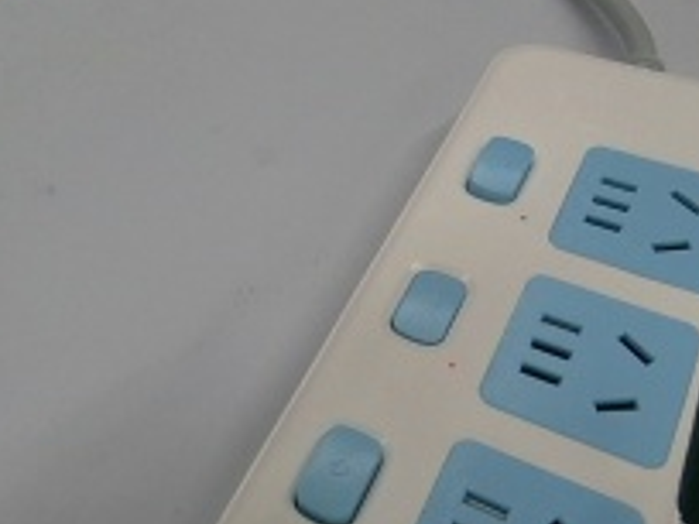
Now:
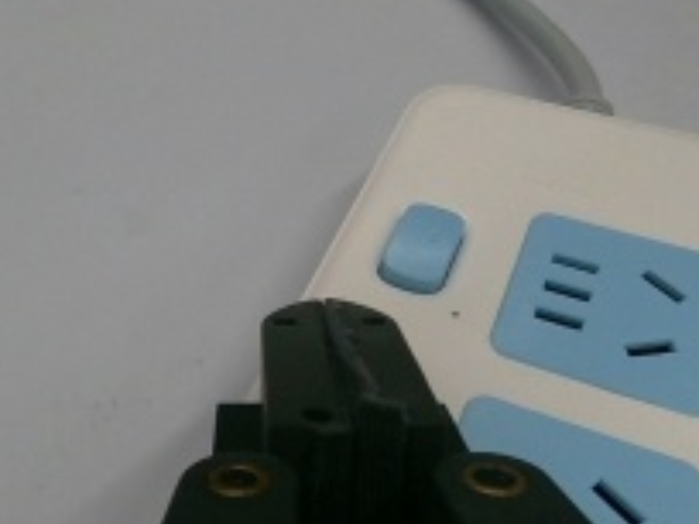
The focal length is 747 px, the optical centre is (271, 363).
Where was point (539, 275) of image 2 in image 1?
[590, 192]
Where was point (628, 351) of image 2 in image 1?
[654, 247]
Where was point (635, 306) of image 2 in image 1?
[662, 216]
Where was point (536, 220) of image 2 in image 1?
[590, 151]
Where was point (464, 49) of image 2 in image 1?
[541, 14]
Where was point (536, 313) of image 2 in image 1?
[585, 219]
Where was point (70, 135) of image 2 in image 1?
[208, 82]
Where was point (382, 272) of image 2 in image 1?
[468, 186]
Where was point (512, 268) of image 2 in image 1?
[569, 186]
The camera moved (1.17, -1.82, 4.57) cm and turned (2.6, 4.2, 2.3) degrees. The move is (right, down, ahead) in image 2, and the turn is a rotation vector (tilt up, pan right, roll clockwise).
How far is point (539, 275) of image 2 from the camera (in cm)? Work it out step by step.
In image 1: (590, 192)
Lens distortion: small
Corrected for the turn = (590, 192) rotated by (-2.6, -4.2, -2.3) degrees = (518, 220)
Shift in y = 220 − 275 = -55 px
Pixels from centre = 220 − 363 = -143 px
Depth = (focal length × move down − pixels from centre × move ahead) / shift = (747 × (-1.82) − (-143) × 4.57) / (-55) = (-1359.54 − (-653.51)) / (-55) = -706.03 / (-55) = 12.8 cm
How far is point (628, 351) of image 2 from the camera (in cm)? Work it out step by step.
In image 1: (654, 247)
Lens distortion: small
Corrected for the turn = (654, 247) rotated by (-2.6, -4.2, -2.3) degrees = (581, 271)
Shift in y = 271 − 351 = -80 px
Pixels from centre = 271 − 363 = -92 px
Depth = (focal length × move down − pixels from centre × move ahead) / shift = (747 × (-1.82) − (-92) × 4.57) / (-80) = (-1359.54 − (-420.44)) / (-80) = -939.1 / (-80) = 11.7 cm
